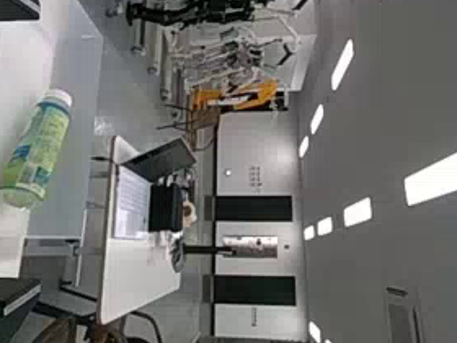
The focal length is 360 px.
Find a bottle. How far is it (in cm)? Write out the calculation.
Location: (36, 149)
Endpoints: (19, 142), (57, 155)
Size in the image = √((57 − 19)² + (155 − 142)²) = 40 px
Physical size ≈ 5.0 cm
Depth = focal length × physical size / size in the image = 360 × 5.0 / 40 = 45.0 cm
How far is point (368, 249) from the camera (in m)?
4.332
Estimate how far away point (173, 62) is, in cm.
486.2
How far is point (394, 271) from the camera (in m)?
3.631
